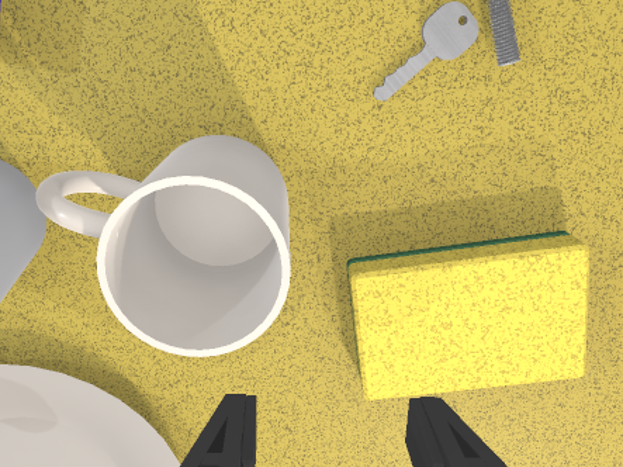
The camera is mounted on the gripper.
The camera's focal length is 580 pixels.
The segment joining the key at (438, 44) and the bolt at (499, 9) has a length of 0.03 metres.
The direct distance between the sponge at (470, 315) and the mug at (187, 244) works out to 0.14 metres.
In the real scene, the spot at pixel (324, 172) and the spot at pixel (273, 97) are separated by 0.04 metres, point to point.
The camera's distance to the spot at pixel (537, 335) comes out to 0.29 metres.
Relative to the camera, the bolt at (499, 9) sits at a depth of 0.26 metres.
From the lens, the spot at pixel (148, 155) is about 0.28 metres away.
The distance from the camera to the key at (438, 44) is 0.27 metres.
